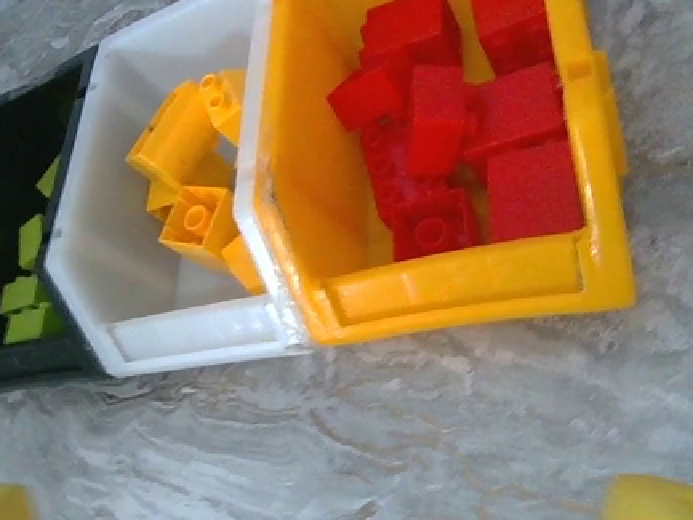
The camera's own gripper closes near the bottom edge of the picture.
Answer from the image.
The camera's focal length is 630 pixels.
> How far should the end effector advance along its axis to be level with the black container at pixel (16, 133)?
13.7in from the fingertips.
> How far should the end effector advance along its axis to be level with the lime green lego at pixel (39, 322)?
9.6in from the fingertips.
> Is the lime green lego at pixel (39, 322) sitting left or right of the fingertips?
I'm going with left.
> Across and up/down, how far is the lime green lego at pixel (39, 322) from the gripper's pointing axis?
Go 6.2in left and 4.2in down.
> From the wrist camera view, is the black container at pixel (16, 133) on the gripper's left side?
Yes.
